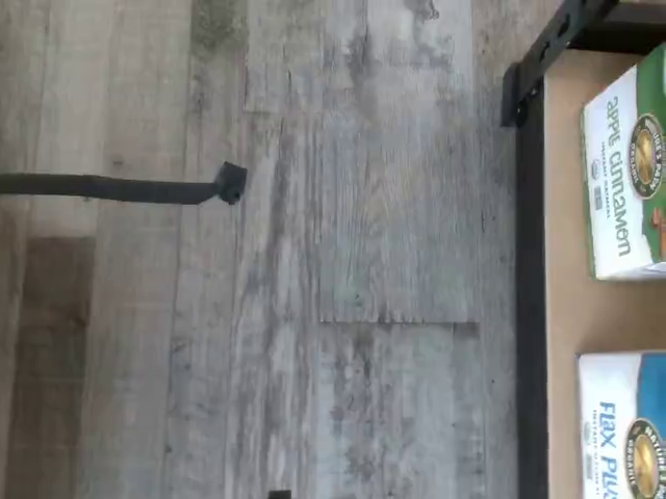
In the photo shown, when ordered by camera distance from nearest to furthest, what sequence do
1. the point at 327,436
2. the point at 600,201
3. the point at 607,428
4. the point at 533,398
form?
1. the point at 607,428
2. the point at 600,201
3. the point at 533,398
4. the point at 327,436

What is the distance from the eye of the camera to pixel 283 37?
55.3 centimetres

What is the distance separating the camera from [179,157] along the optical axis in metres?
0.531

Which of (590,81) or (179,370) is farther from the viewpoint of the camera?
(179,370)

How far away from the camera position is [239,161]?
20.95 inches

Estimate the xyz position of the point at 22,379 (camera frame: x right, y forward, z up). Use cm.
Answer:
(-25.0, 49.5, -9.3)

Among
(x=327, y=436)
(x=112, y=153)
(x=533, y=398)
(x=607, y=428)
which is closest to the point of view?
(x=607, y=428)

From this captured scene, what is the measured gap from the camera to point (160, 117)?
537 millimetres

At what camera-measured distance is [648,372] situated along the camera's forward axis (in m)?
0.346

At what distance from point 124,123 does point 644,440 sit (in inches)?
17.81

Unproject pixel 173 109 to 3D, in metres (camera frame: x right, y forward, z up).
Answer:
(-0.144, 0.538, 0.129)

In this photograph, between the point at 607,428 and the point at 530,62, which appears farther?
the point at 530,62

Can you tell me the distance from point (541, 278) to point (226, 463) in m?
0.277

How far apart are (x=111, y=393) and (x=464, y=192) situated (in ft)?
1.083

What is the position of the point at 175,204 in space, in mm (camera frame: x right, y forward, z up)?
(-139, 524, 47)

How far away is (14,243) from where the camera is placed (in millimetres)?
514

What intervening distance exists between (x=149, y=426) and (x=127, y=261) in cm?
13.3

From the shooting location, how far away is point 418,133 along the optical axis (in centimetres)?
54.2

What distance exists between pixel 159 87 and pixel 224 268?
6.62 inches

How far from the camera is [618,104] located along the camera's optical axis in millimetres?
403

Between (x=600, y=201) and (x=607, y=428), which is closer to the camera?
(x=607, y=428)

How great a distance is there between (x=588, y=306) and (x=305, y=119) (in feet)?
0.899

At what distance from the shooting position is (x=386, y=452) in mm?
494
